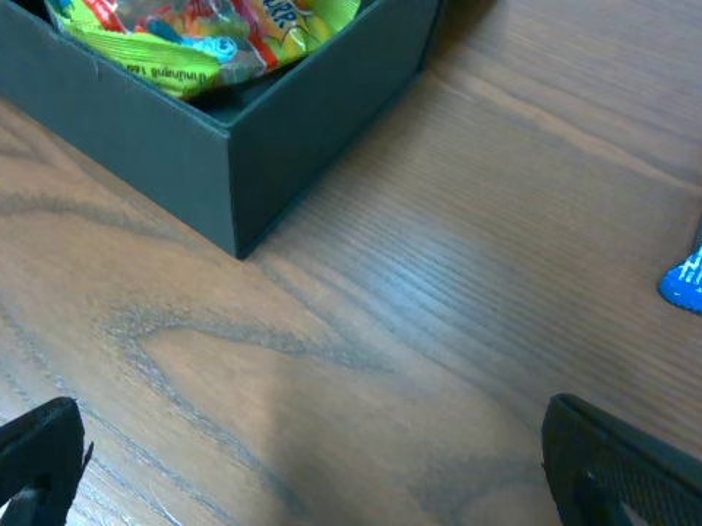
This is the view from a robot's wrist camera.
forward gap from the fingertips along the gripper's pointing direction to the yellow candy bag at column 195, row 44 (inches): 8.3
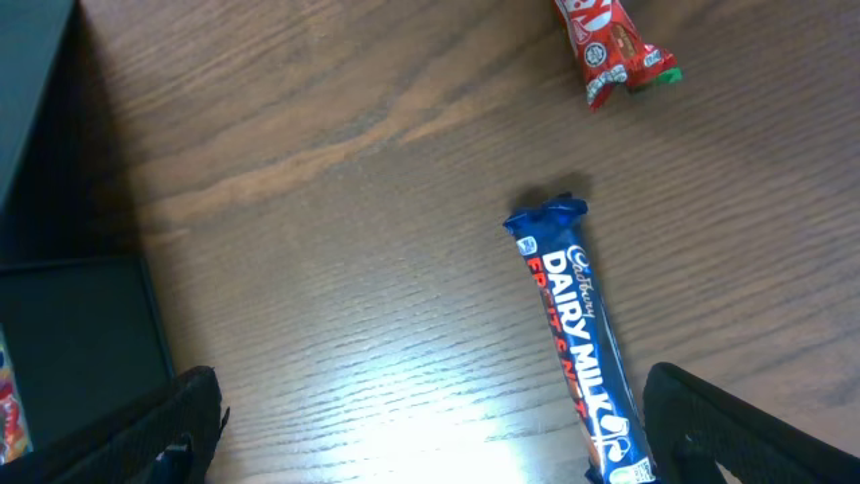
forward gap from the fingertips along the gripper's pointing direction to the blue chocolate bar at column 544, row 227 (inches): 4.2
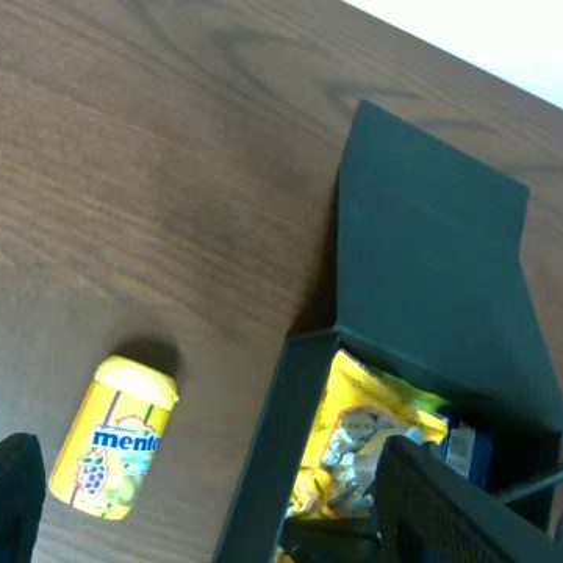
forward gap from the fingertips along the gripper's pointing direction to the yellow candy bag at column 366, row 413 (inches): 7.5
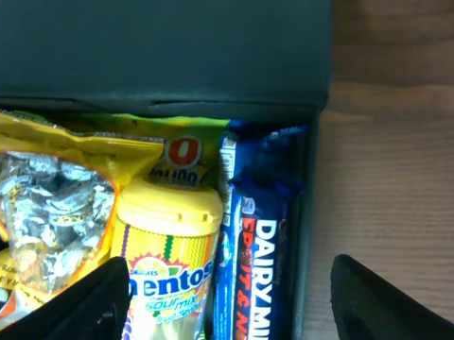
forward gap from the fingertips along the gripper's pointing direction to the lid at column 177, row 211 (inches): 2.1
